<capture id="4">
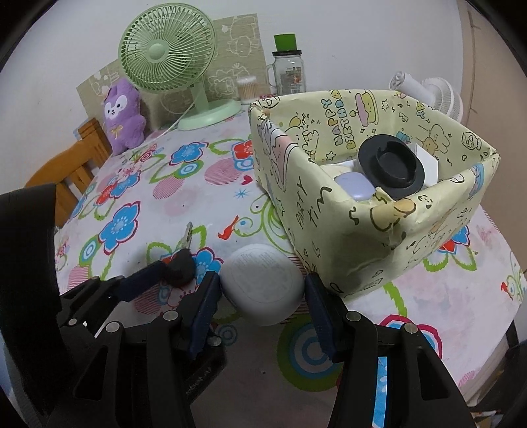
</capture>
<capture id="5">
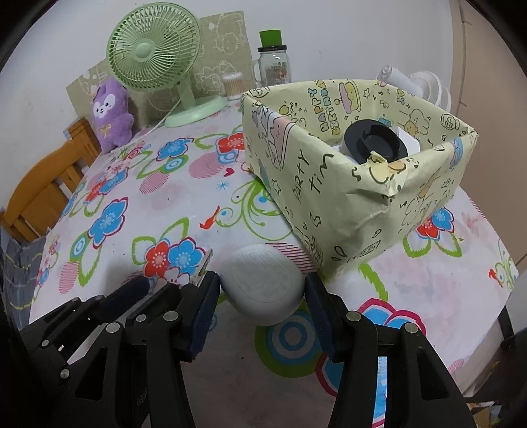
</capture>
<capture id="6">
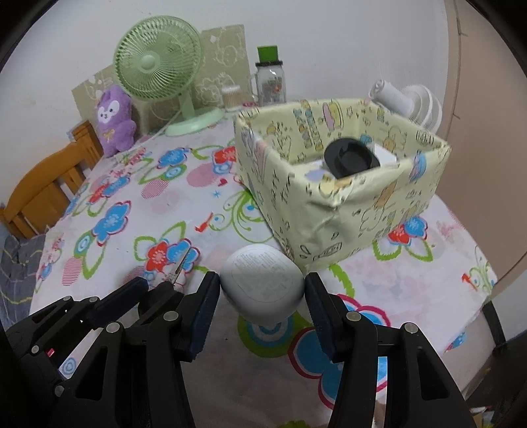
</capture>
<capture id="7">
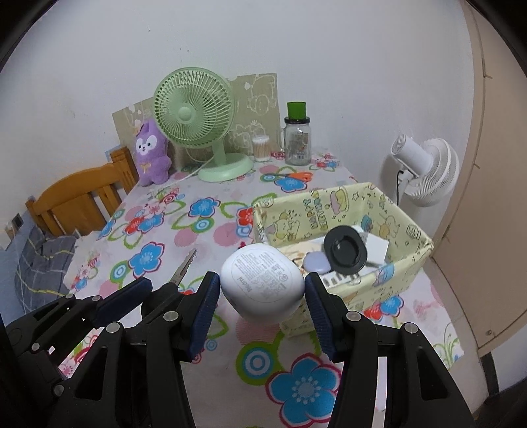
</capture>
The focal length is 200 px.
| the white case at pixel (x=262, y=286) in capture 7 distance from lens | 109 millimeters. |
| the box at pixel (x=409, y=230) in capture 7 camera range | 215 millimeters. |
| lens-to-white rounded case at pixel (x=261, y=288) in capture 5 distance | 108 millimeters. |
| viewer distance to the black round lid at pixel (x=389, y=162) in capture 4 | 149 millimeters. |
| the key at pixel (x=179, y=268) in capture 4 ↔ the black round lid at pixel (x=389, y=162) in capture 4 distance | 211 millimeters. |
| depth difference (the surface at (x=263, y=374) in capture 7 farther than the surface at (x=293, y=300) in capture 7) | 81 millimeters. |
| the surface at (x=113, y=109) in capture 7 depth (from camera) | 493 millimeters. |
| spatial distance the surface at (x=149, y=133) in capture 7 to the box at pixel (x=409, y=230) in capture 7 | 716 millimeters. |
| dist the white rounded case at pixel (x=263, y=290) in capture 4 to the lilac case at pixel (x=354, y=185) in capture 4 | 124 millimeters. |
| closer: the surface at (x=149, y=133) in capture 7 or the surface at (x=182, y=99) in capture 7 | The surface at (x=182, y=99) in capture 7. |
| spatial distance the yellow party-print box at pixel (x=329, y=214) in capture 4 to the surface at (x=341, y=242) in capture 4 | 11 millimeters. |
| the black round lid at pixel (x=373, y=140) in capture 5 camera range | 158 millimeters. |
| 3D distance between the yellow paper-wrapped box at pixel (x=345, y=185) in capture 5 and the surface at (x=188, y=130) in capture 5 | 400 millimeters. |
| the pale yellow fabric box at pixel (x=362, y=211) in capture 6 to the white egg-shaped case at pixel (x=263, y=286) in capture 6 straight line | 77 millimeters. |
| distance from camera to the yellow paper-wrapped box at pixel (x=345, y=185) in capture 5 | 73 millimeters. |
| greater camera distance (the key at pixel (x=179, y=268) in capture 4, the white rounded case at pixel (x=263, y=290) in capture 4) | The key. |
